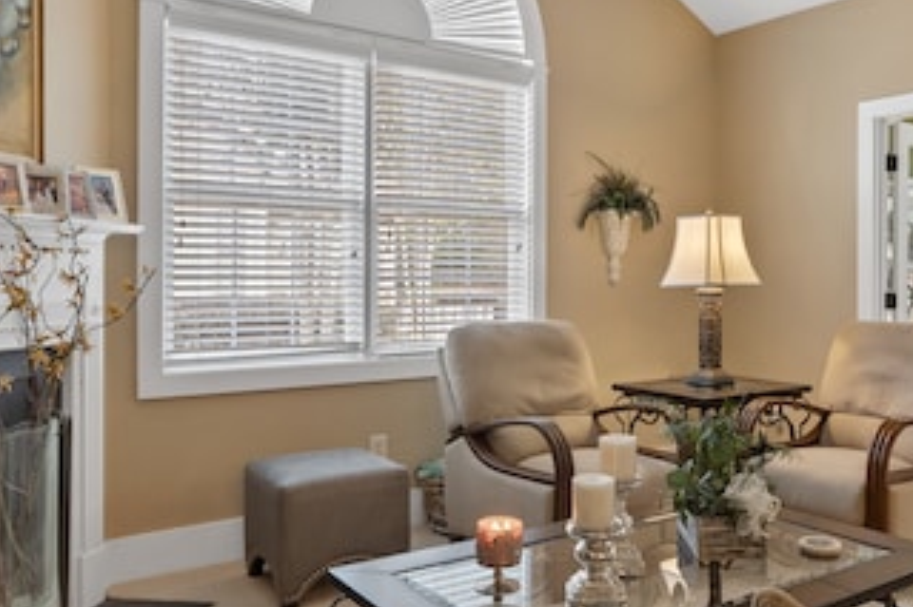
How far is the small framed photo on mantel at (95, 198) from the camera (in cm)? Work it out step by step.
Edges: (65, 195), (124, 196)
True size ≈ 20.1 cm
Apparent size = √((124 − 65)² + (196 − 195)²) = 59 px
Focal length ≈ 880 px
Depth = focal length × true size ÷ apparent size = 880 × 20.1 ÷ 59 = 299.8 cm
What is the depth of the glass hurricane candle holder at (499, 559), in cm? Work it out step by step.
Edges: (501, 515), (495, 603)
True size ≈ 20.2 cm
Apparent size = √((501 − 495)² + (603 − 515)²) = 88 px
Depth = focal length × true size ÷ apparent size = 880 × 20.2 ÷ 88 = 202.0 cm
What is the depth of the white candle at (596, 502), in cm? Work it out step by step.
Edges: (595, 472), (595, 532)
True size ≈ 13.9 cm
Apparent size = 532 − 472 = 60 px
Depth = focal length × true size ÷ apparent size = 880 × 13.9 ÷ 60 = 203.9 cm
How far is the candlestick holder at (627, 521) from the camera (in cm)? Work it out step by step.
Edges: (625, 479), (632, 580)
True size ≈ 25.2 cm
Apparent size = √((632 − 625)² + (580 − 479)²) = 101 px
Depth = focal length × true size ÷ apparent size = 880 × 25.2 ÷ 101 = 219.6 cm
